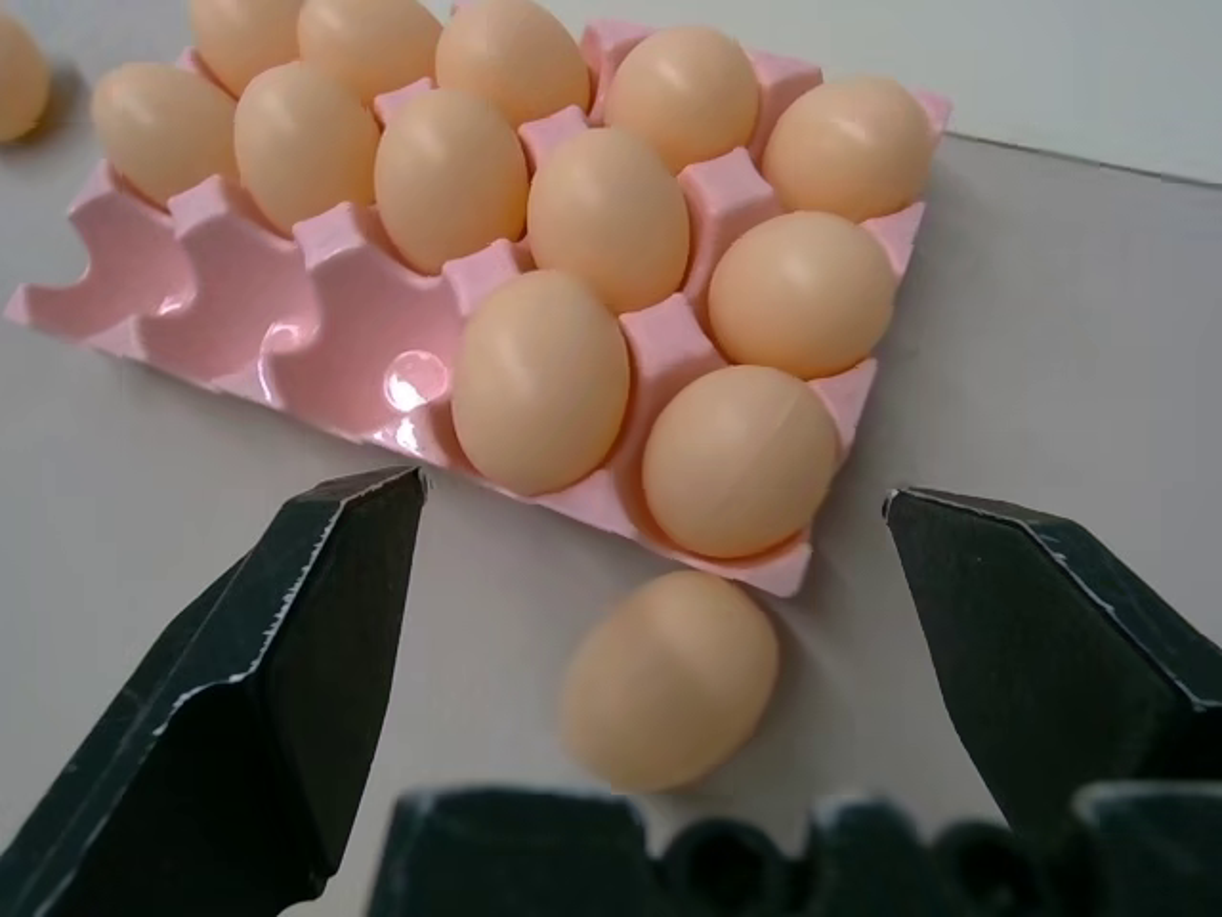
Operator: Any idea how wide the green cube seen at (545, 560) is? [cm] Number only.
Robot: Not in view
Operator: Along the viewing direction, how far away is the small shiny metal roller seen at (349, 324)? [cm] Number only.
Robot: Not in this picture
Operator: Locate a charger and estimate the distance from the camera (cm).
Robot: Not in view
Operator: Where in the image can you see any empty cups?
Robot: (231, 308)
